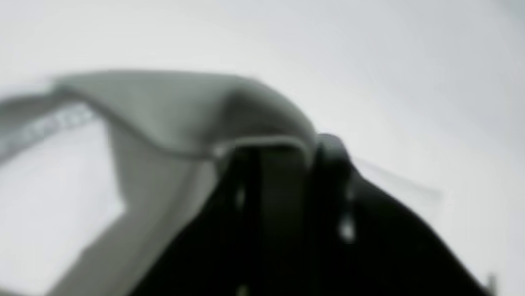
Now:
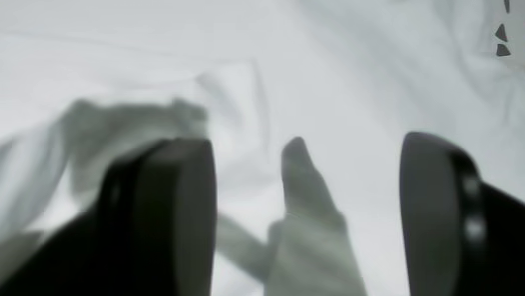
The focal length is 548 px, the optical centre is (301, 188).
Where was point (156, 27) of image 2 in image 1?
out of view
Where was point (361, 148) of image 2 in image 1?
[522, 99]
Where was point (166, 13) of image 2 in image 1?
out of view
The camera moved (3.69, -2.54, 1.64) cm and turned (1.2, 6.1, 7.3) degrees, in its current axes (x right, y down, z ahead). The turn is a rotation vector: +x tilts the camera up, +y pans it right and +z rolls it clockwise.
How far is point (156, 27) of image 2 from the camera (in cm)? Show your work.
In image 1: out of view, so can't triangulate
Estimated depth ≈ 20.2 cm
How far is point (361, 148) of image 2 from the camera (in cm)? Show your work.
In image 1: (522, 99)
Lens distortion: small
Without the rotation = (522, 99) rotated by (-1.2, -6.1, -7.3) degrees = (445, 91)
Parallax in x = 445 − 361 = 84 px
Pixels from centre = 445 − 301 = 144 px
Depth = (focal length × move right − pixels from centre × move ahead) ÷ parallax = (548 × 3.69 − 144 × 1.64) ÷ 84 = (2022.12 − 236.16) ÷ 84 = 1785.96 ÷ 84 = 21.3 cm
